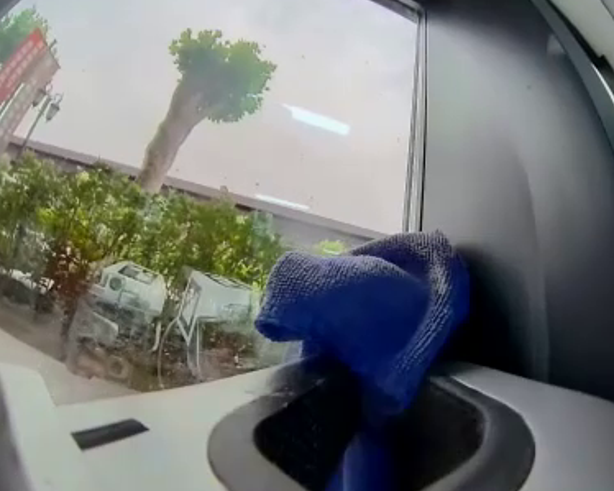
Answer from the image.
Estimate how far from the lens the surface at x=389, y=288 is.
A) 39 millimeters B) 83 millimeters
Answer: B)
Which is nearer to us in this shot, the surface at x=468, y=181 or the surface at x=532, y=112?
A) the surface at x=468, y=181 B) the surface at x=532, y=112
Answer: B)
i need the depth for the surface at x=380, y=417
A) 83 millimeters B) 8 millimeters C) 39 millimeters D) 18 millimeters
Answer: A)
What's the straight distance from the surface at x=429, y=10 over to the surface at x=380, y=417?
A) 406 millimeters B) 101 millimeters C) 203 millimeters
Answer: A)
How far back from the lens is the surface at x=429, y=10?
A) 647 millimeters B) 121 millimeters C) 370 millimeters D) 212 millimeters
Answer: D)
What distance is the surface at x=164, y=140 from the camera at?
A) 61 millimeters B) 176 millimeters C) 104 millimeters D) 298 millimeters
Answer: B)
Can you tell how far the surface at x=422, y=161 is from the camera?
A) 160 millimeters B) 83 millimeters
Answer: A)
